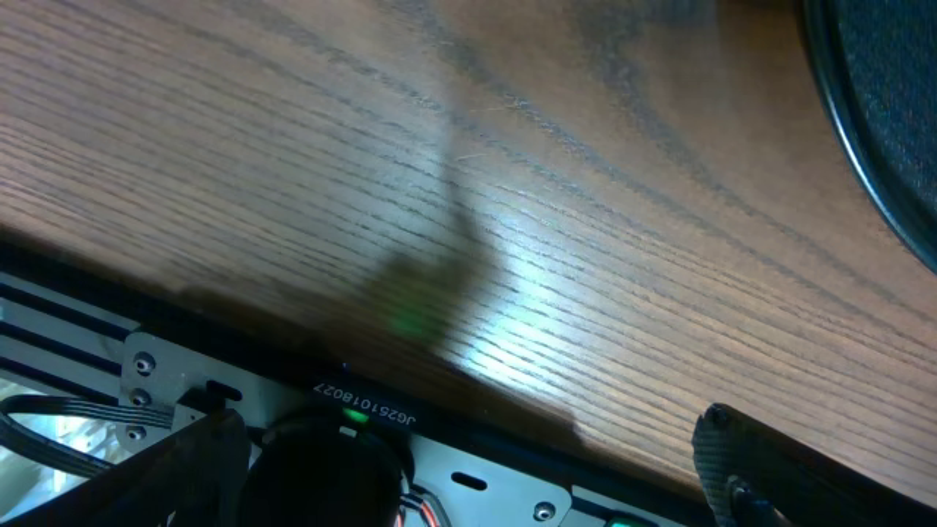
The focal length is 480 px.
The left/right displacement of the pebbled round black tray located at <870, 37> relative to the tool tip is 12.9 centimeters right.
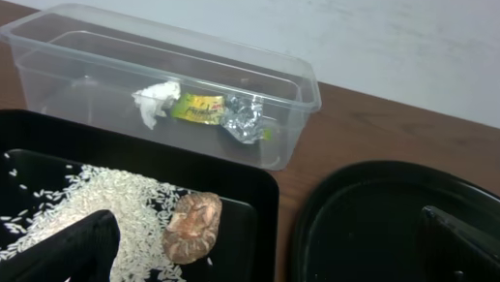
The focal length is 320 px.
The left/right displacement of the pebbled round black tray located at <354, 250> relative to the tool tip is 8.4 centimeters right.
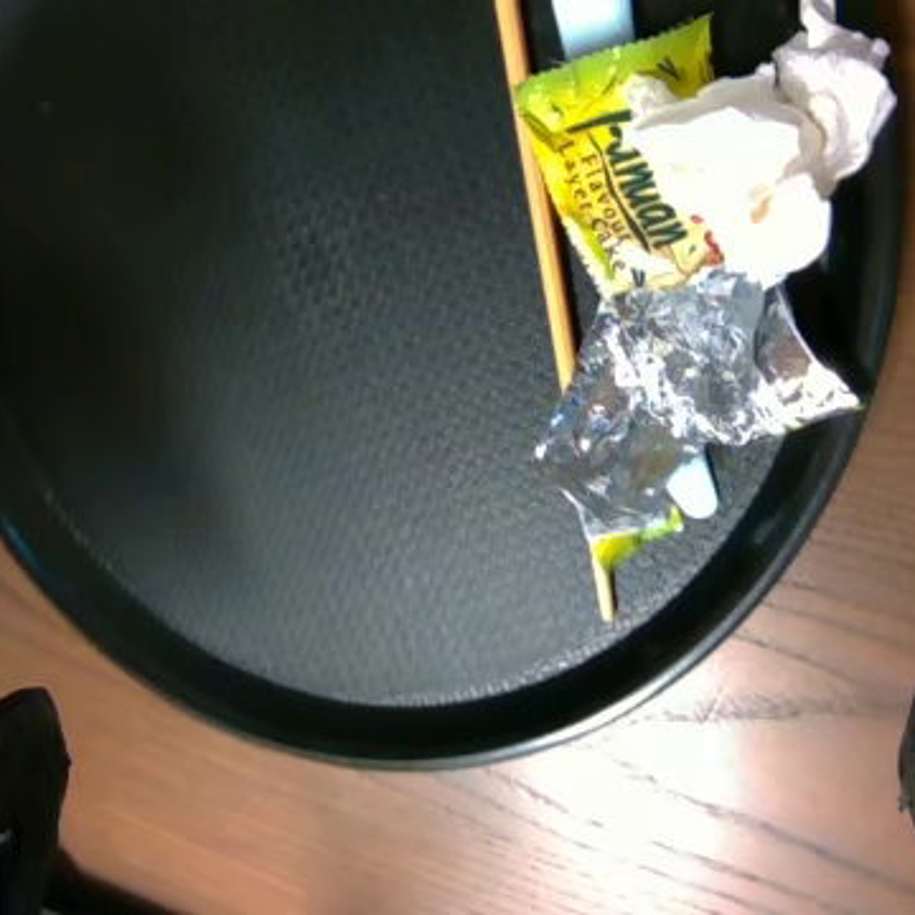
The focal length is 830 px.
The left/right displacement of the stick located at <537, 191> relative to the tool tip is 1.5 centimeters right.
